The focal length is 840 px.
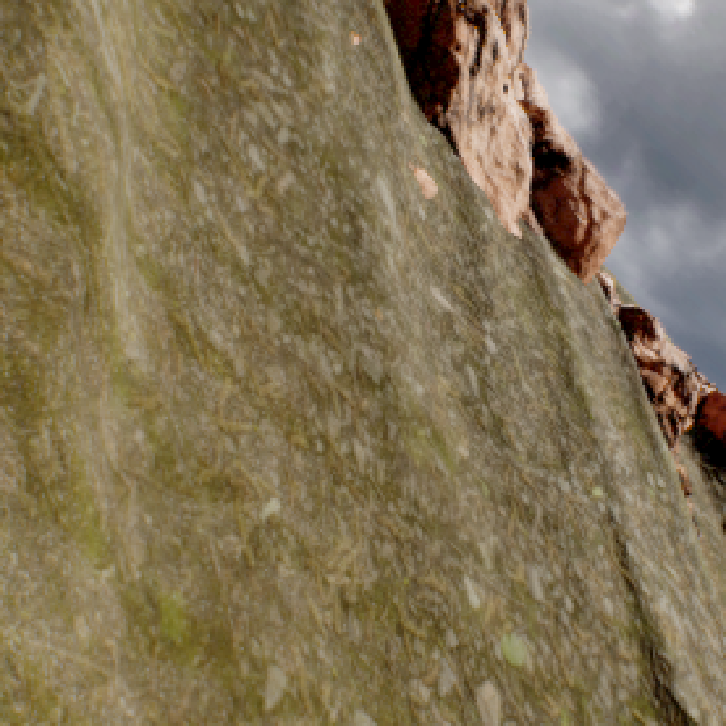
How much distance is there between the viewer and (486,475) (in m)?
30.9

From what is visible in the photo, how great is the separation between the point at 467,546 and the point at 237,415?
34.5 feet

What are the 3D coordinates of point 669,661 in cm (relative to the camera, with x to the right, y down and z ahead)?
(1279, 1227, 3376)

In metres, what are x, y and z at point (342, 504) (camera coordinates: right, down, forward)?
(-0.37, 3.71, 23.05)

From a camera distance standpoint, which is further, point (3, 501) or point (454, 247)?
point (454, 247)

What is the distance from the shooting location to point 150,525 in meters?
16.7

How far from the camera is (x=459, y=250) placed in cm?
3828

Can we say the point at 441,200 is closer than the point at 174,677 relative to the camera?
No

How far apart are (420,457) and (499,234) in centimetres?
2007

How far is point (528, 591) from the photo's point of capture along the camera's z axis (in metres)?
29.5

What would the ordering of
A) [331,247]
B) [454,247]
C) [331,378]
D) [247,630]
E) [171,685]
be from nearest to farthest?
1. [171,685]
2. [247,630]
3. [331,378]
4. [331,247]
5. [454,247]

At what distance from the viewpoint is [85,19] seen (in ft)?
55.3

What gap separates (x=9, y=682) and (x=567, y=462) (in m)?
28.2

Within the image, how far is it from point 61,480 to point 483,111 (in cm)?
3841

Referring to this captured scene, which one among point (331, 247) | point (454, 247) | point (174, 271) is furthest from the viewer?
point (454, 247)

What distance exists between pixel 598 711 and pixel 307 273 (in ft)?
59.6

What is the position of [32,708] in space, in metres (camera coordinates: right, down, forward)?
(-4.17, 4.48, 12.13)

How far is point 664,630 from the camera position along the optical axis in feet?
115

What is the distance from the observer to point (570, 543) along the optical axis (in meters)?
33.5

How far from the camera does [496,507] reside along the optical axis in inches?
1198

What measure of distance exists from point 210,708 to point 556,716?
48.5ft

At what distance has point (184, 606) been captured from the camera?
1700cm

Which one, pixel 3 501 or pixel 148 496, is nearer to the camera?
pixel 3 501
